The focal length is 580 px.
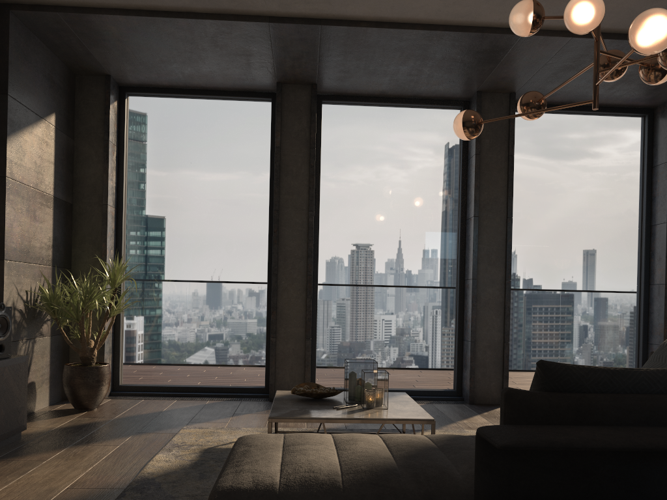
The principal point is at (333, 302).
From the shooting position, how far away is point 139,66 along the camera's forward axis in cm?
510

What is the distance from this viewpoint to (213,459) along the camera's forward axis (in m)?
3.36

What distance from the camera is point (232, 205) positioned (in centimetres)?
569

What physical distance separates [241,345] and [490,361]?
2430 mm

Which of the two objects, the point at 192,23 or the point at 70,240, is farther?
the point at 70,240

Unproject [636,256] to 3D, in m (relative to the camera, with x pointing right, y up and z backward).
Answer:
(3.11, 0.48, -5.91)

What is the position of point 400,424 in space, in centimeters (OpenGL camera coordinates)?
(53, -96, -453)

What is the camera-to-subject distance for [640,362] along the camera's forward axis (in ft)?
19.3

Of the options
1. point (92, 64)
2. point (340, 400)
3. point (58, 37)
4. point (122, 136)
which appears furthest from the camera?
point (122, 136)

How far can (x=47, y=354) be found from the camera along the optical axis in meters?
4.90

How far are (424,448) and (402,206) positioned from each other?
12.6 feet

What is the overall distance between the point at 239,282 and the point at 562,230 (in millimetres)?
3315

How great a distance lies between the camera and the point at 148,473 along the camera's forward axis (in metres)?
3.07

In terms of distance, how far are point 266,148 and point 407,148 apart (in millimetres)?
1413

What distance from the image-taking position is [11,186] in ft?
13.9

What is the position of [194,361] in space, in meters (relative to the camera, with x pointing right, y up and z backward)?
(-1.37, -0.58, -5.68)

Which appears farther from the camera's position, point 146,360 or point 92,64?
point 146,360

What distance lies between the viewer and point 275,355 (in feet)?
17.8

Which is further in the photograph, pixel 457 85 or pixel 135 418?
pixel 457 85

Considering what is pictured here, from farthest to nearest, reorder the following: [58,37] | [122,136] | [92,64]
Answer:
[122,136]
[92,64]
[58,37]

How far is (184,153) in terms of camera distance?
5.66 meters

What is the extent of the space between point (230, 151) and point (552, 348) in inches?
150

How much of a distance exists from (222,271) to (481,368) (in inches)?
106
